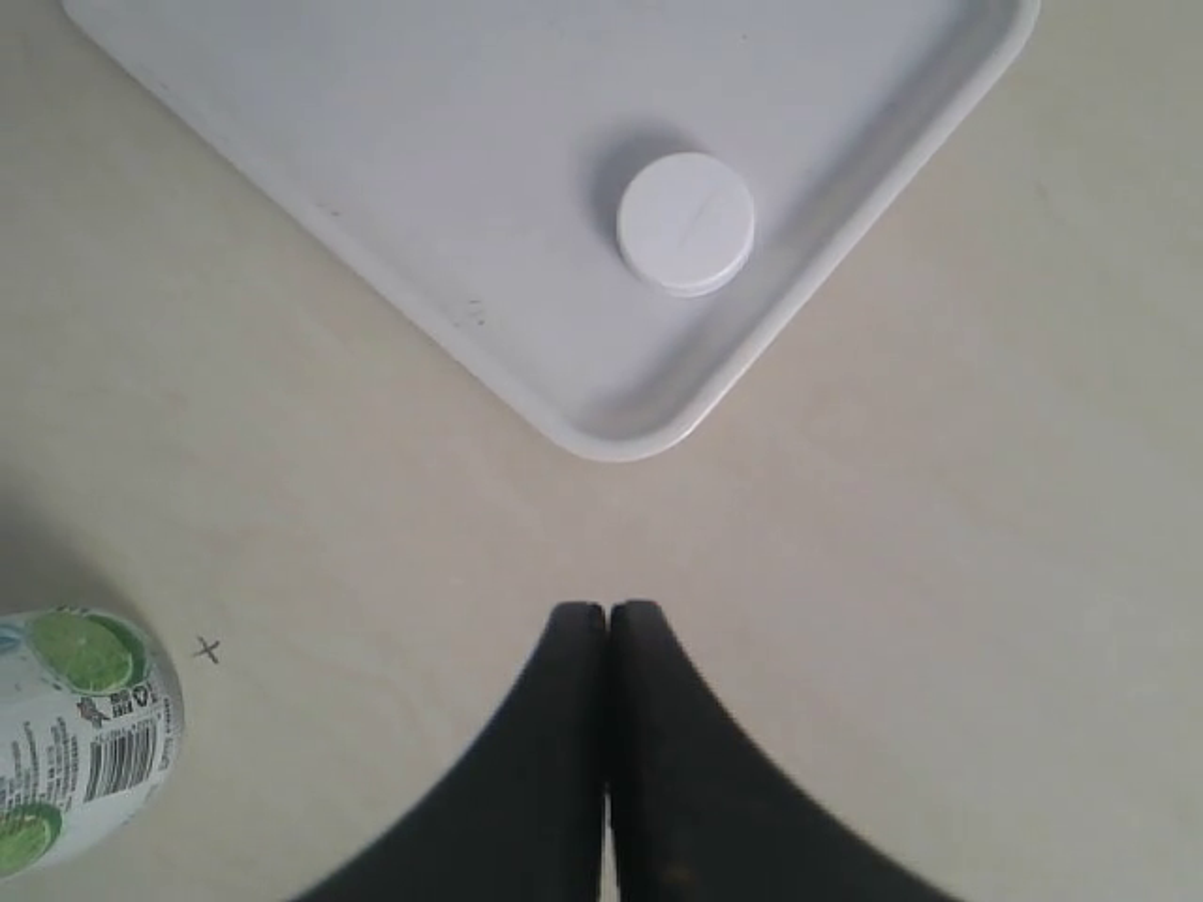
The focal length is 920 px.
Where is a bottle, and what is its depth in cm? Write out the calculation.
Location: (89, 690)
Edge pixels: (92, 611), (92, 844)
Span in the image = 844 - 611 = 233 px
Physical span ≈ 6.6 cm
Depth = focal length * physical span / span in the image = 920 * 6.6 / 233 = 26.1 cm
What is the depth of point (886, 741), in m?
0.262
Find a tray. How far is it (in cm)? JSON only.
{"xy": [457, 141], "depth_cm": 29.0}
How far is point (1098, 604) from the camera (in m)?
0.258
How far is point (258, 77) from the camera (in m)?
0.299
